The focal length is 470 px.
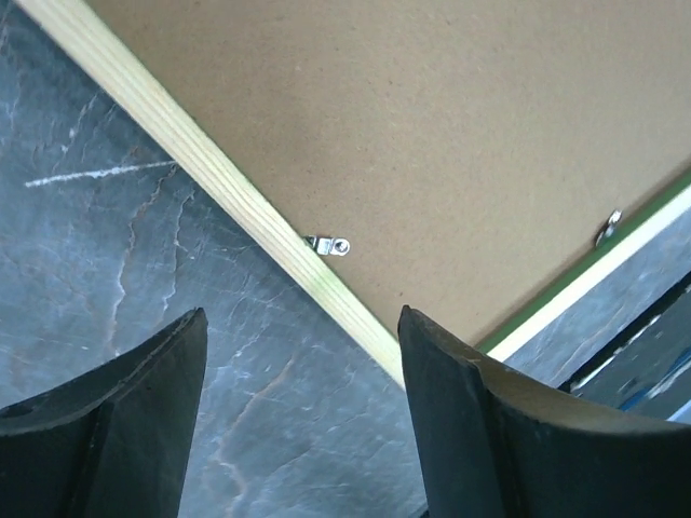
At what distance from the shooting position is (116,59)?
15.6 cm

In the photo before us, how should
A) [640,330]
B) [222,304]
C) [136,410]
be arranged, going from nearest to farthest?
[136,410] < [222,304] < [640,330]

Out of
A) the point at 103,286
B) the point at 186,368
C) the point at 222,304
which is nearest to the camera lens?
the point at 186,368

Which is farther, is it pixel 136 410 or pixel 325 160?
pixel 325 160

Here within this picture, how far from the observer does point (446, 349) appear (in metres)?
0.11

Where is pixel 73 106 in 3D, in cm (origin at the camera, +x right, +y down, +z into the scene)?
(-10.2, -5.7, 16.7)

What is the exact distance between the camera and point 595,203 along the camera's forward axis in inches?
10.46

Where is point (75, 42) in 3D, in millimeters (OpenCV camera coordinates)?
(-90, -72, 149)

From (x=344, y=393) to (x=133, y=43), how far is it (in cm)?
20.8

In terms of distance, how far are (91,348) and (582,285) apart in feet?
0.87

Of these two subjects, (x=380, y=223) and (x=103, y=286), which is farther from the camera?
(x=380, y=223)

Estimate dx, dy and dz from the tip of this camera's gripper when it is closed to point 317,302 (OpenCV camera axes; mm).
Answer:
(0, 2, 80)

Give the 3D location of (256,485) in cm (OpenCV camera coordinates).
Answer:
(-5.5, 14.0, 28.4)

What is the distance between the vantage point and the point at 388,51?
0.19m

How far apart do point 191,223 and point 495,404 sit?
15.9 cm

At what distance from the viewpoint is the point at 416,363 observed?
12.9 centimetres

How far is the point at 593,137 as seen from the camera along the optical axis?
24.5cm

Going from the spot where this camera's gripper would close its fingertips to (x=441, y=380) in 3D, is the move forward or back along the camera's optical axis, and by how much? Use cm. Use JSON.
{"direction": "back", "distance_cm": 4.2}

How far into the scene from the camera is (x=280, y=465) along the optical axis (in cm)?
28.4

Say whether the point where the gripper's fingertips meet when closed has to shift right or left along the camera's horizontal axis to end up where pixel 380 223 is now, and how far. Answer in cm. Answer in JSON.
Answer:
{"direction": "right", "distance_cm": 3.0}

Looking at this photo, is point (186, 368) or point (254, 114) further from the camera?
point (254, 114)

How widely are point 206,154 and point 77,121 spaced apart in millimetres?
50

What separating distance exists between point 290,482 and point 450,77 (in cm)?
25.1

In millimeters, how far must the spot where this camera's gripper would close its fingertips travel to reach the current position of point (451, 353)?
57

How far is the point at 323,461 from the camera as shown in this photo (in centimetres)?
29.5

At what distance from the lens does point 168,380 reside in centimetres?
10.4

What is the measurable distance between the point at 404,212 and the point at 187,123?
0.11 metres
